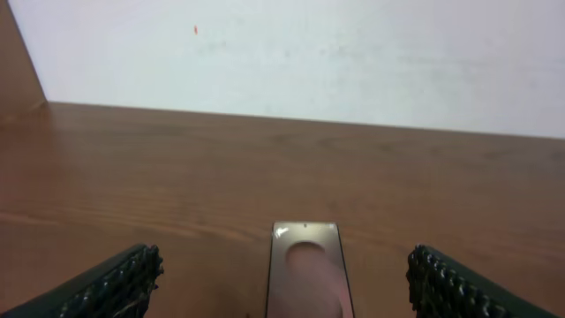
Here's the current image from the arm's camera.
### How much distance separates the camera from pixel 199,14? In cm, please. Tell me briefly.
Looking through the camera, pixel 199,14 is about 53 centimeters away.

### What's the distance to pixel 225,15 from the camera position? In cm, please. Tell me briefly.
The depth of pixel 225,15 is 53 centimeters.

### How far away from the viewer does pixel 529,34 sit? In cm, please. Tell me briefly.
From the viewpoint of this photo, pixel 529,34 is 52 centimeters away.

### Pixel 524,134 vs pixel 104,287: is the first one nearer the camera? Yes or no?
no

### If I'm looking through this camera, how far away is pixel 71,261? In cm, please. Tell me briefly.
Pixel 71,261 lies at roughly 28 centimeters from the camera.

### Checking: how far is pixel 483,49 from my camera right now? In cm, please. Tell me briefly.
Pixel 483,49 has a depth from the camera of 53 centimeters.

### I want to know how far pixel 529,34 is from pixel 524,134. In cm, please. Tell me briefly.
Pixel 524,134 lies at a distance from pixel 529,34 of about 21 centimeters.

